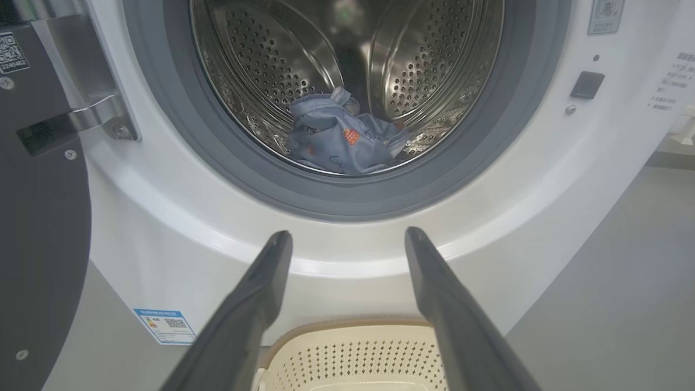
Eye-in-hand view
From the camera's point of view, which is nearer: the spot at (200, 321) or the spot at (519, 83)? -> The spot at (519, 83) is closer to the camera.
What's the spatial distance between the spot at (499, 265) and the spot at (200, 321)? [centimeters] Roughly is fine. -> Estimated: 41 centimetres.
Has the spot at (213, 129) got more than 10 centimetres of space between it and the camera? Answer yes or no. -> Yes.
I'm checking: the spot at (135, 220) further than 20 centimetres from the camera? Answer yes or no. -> Yes.
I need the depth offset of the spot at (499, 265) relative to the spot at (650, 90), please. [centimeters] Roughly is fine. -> Roughly 14 centimetres.
